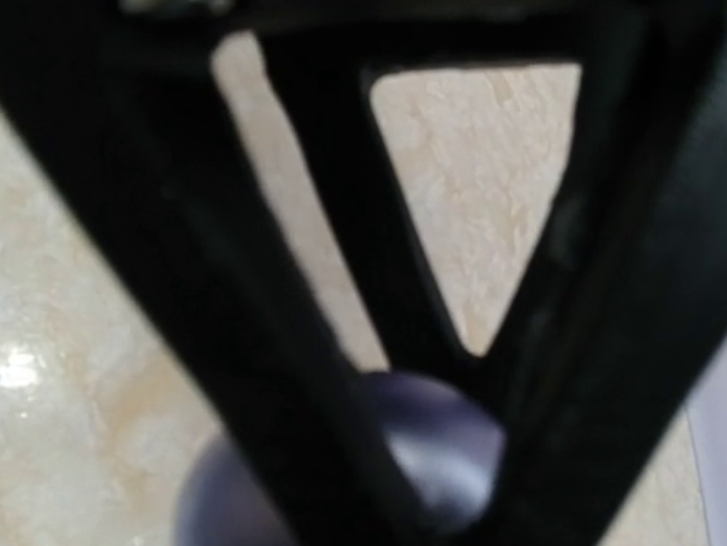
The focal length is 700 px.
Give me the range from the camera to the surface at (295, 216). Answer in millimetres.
368
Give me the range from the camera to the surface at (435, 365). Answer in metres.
0.106
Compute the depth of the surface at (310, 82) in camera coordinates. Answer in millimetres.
101
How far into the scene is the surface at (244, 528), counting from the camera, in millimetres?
74
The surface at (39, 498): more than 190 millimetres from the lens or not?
Yep.
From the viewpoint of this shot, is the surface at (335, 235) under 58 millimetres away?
Nope.
